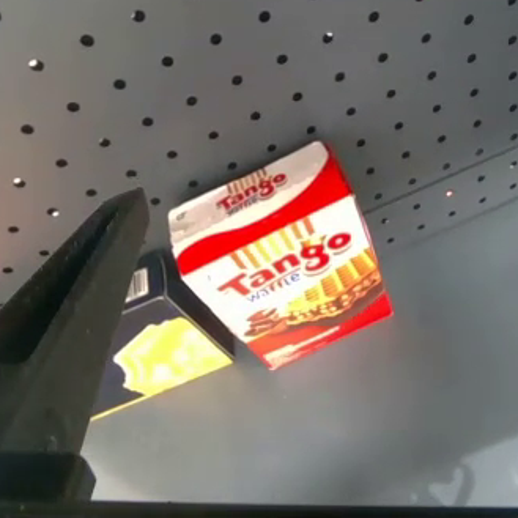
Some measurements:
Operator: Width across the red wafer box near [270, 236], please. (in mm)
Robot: 98 mm.
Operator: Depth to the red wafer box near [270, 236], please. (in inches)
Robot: 10.4 in.
